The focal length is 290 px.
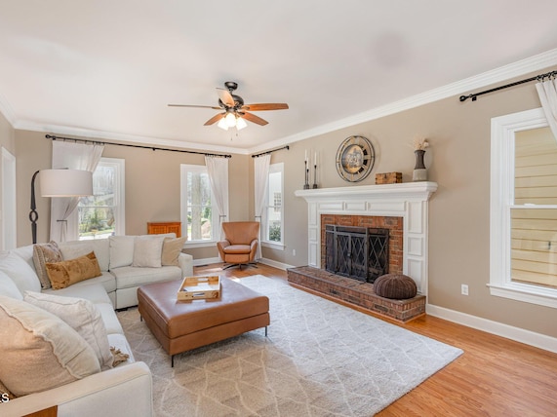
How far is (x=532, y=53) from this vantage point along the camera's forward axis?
2.52 metres

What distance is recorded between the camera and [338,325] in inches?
123

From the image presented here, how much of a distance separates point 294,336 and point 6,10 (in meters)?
3.47

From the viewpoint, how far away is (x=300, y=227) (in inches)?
218

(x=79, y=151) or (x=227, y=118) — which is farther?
(x=79, y=151)

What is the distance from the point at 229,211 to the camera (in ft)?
22.3

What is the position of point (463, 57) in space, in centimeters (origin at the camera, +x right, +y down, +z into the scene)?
(173, -141, 263)

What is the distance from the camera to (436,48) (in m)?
2.46

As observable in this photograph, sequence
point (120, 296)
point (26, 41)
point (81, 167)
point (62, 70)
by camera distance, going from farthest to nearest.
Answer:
point (81, 167), point (120, 296), point (62, 70), point (26, 41)

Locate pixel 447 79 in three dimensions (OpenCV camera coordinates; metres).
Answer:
(1.84, -1.41, 3.07)

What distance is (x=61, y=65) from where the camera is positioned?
2.87 metres

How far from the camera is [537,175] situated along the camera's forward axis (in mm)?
2738

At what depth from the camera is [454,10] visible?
1.98 m

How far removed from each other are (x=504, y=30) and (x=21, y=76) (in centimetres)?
455

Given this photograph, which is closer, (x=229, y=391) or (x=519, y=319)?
(x=229, y=391)

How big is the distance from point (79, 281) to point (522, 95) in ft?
16.6

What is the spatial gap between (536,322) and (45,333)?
3.73 m

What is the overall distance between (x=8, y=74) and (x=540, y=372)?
5.63 metres

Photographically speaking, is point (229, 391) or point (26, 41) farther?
point (26, 41)

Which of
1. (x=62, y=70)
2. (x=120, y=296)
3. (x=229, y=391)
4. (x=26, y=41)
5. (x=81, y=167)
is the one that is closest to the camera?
(x=229, y=391)

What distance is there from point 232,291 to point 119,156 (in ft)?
13.3

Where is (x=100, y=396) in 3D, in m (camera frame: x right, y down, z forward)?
(-0.71, 0.75, 1.18)

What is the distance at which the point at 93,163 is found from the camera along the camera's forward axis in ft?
16.9
